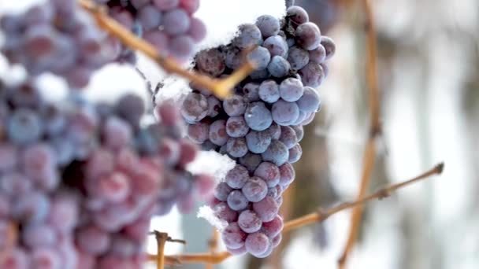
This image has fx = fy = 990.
- Teleop here, how wide is the purple grape at pixel x=24, y=127 so I can set the jaws in centimeters? Leave out the unit.
= 1.2
- Give your best guess for how wide the blue-purple grape at pixel x=258, y=116 is. (in centimeters) Leave out the unit.
= 1.4
